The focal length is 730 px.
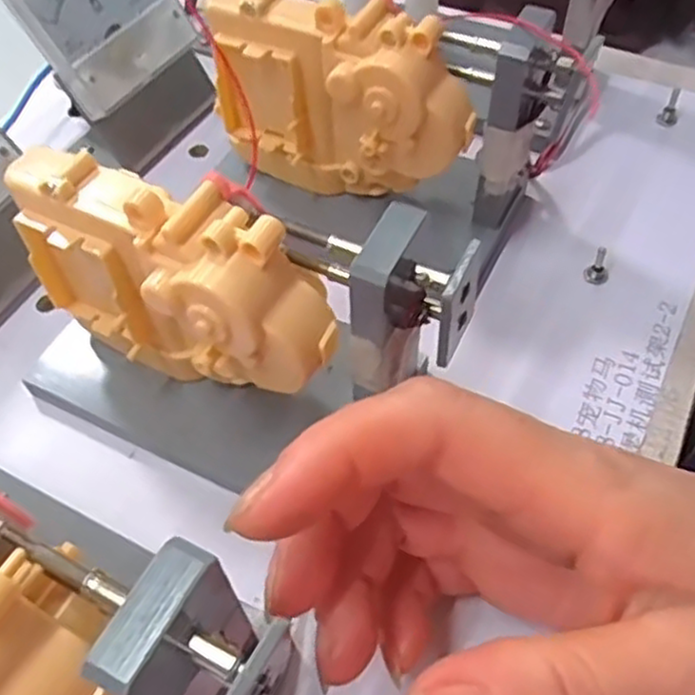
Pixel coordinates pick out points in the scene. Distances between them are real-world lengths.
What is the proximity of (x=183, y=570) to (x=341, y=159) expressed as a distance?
0.628 ft

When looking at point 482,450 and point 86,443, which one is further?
point 86,443

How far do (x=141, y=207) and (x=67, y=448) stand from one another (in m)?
0.097

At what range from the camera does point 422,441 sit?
0.470ft

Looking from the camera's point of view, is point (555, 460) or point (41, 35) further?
point (41, 35)

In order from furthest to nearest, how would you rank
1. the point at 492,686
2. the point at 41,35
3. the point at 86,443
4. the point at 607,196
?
the point at 607,196
the point at 41,35
the point at 86,443
the point at 492,686

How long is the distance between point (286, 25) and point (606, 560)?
19.6 centimetres

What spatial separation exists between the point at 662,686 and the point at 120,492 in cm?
16.3

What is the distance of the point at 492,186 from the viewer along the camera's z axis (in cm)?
26.4

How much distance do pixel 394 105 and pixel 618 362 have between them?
0.117 metres

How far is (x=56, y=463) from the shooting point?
0.771 feet

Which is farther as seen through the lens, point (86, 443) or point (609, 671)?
point (86, 443)

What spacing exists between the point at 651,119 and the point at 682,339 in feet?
0.420

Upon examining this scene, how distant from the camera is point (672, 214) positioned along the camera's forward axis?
29.4cm

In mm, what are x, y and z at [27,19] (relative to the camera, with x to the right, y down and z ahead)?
(-119, -121, 272)

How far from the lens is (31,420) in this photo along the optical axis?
0.807 feet

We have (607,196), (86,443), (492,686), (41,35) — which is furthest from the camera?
(607,196)

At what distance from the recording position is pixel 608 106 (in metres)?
0.341

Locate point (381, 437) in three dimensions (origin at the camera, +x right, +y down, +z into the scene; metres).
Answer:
(0.007, 0.018, 0.141)

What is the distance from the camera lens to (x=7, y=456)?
23.5cm

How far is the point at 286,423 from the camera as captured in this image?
0.238 meters

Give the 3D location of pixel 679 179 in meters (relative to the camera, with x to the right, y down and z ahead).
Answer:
(0.140, -0.071, 0.307)

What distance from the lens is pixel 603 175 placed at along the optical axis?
31.1cm
